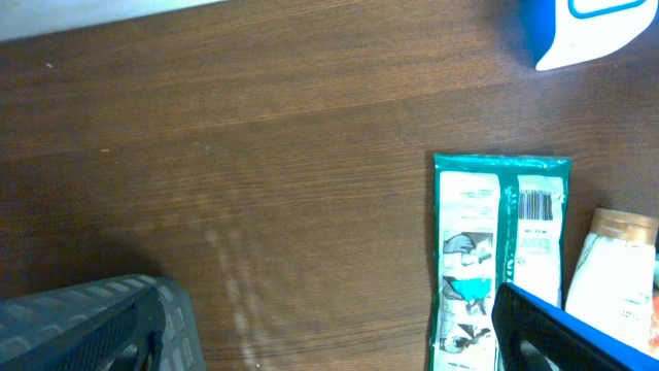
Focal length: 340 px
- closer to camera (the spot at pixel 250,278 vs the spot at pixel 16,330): The spot at pixel 16,330.
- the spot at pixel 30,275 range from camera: 394 mm.
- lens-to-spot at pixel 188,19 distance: 395 mm.
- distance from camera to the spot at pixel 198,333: 379 mm.
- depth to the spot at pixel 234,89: 388 mm.
